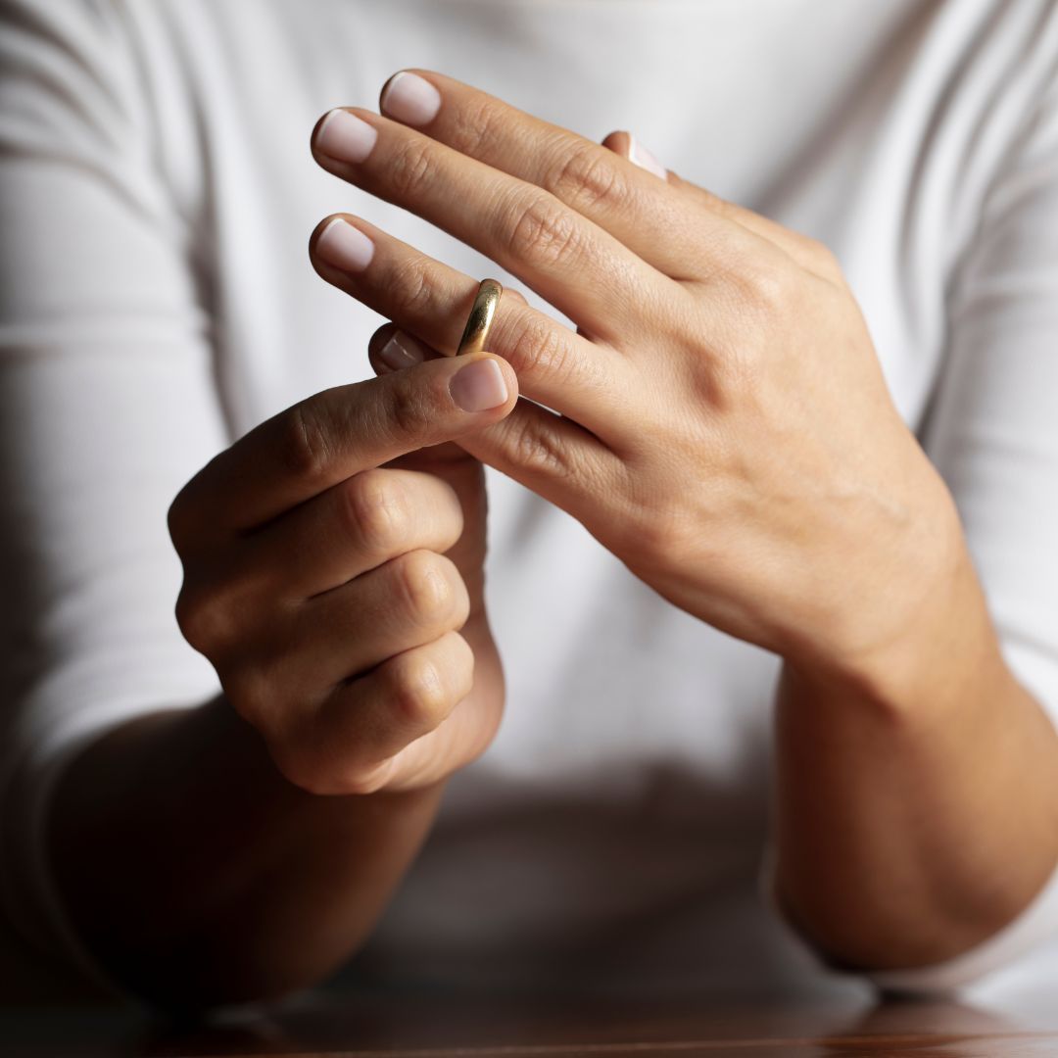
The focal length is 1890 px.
Measured in 3D, the distance from the point at <123, 632> to the gold band ring @ <480, 317> is 233 mm.
The depth of the gold band ring @ <480, 317> is 407 mm.
The point at <349, 761> appears at a camera distance of 429 mm.
